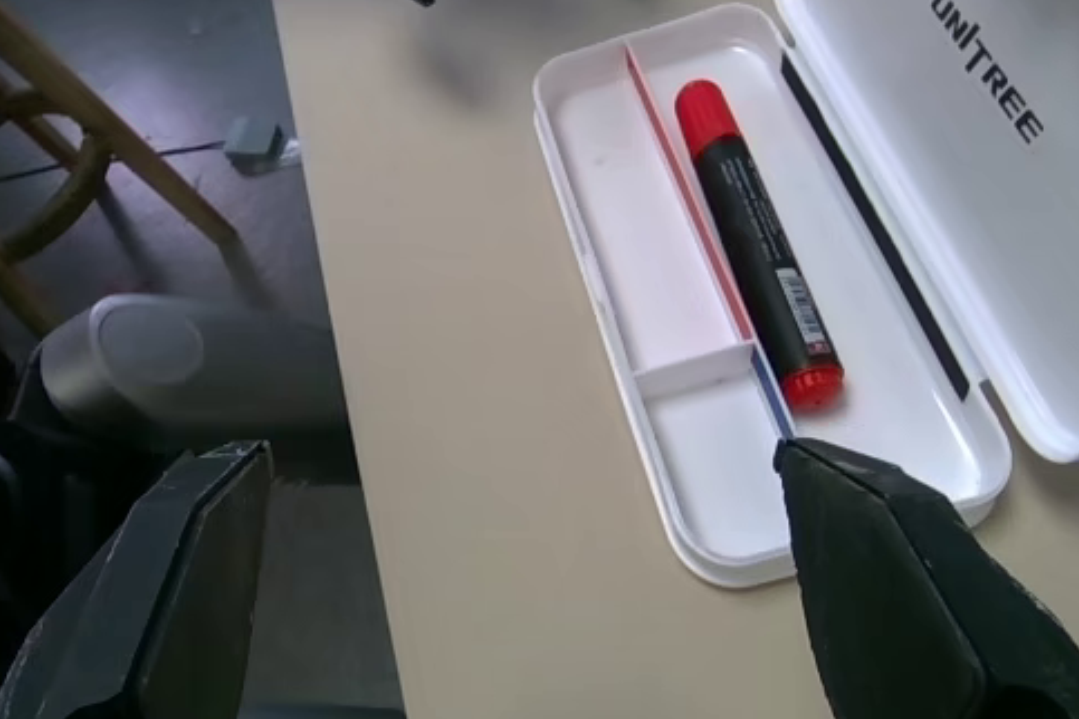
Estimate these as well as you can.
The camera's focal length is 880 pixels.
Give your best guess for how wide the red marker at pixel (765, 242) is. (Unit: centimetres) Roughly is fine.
2 cm
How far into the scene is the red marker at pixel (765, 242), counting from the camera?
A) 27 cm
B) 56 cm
A
